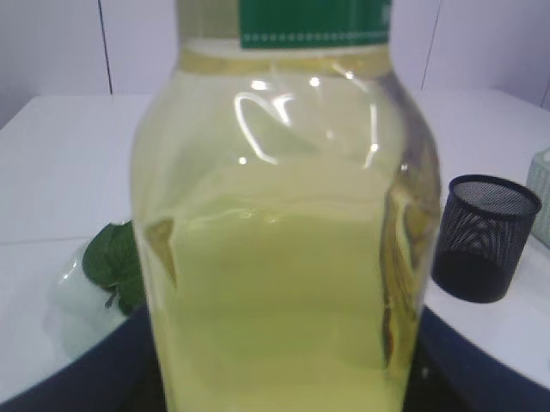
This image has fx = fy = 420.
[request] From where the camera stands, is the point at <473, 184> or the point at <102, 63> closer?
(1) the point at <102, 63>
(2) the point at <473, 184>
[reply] 2
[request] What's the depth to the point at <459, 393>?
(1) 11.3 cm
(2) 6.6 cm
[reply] 2
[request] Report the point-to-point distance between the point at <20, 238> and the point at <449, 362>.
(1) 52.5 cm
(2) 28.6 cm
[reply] 1
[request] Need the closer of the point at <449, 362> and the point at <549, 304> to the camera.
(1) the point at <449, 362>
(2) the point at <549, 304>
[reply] 1
